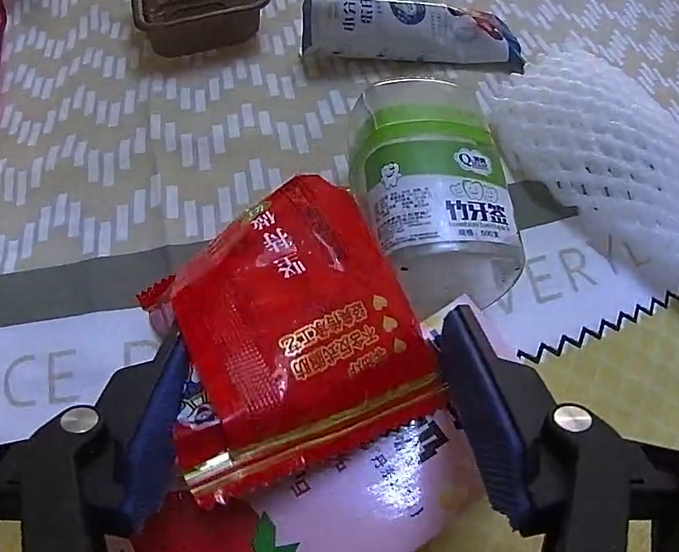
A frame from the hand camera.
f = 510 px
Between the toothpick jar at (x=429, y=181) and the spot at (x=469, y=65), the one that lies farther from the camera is the spot at (x=469, y=65).
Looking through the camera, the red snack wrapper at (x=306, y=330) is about 107 mm away.
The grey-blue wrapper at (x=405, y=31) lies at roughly 221 mm from the camera.
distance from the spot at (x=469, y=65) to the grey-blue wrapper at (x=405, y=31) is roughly 44 mm
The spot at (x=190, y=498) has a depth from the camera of 103 mm.
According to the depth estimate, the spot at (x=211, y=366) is 105 mm from the camera.
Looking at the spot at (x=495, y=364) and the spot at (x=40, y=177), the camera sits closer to the spot at (x=495, y=364).
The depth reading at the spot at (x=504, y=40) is 238 mm.
